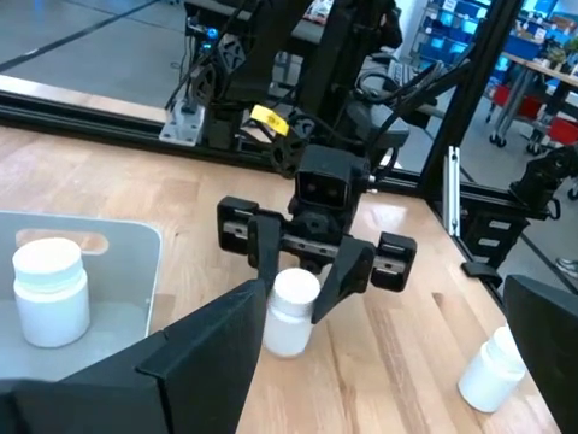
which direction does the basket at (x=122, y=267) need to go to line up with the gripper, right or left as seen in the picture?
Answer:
right
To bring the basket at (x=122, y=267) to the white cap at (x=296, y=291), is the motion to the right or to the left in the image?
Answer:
right
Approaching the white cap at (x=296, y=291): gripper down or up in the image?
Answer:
down
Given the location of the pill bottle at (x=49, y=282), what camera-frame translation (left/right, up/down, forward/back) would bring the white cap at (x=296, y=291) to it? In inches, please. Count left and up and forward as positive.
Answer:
(5.9, 0.6, -2.2)
